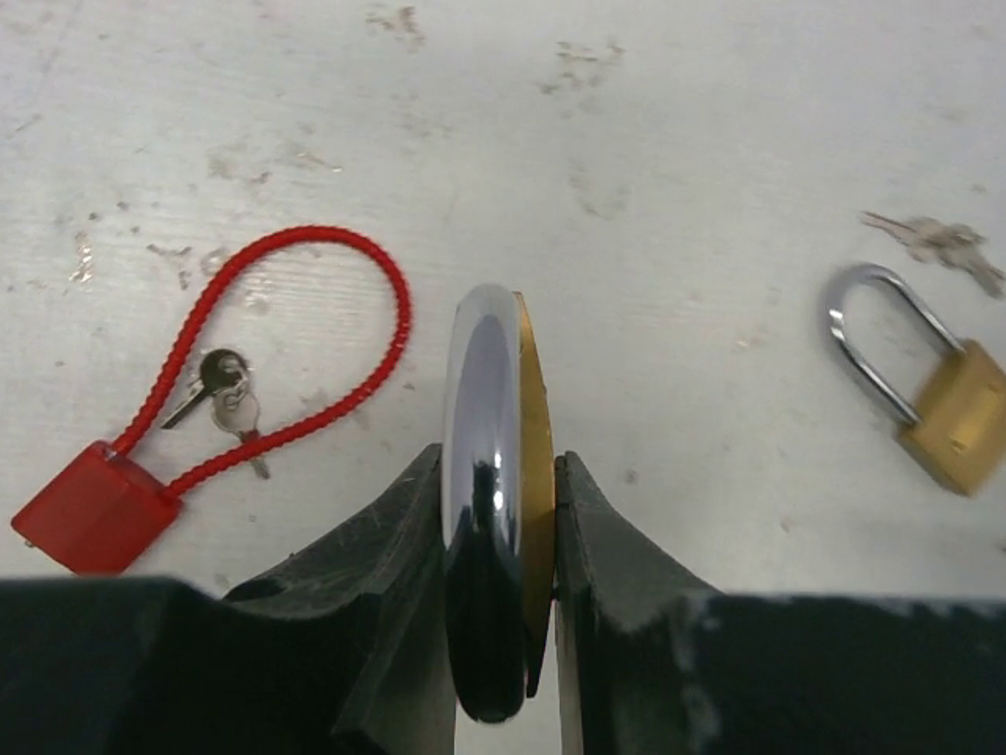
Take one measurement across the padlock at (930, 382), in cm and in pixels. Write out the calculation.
Actual size ≈ 11.4 cm
Endpoints: (835, 277), (1000, 460)
Size in pixels = √((1000 − 835)² + (460 − 277)²) = 246 px
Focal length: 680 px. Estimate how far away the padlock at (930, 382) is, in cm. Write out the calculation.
Depth = focal length × actual size ÷ size in pixels = 680 × 11.4 ÷ 246 = 31.5 cm
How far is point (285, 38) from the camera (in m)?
0.230
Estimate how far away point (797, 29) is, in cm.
28.8
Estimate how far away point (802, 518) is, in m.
0.294
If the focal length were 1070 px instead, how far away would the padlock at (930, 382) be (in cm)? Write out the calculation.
Depth = focal length × actual size ÷ size in pixels = 1070 × 11.4 ÷ 246 = 49.6 cm
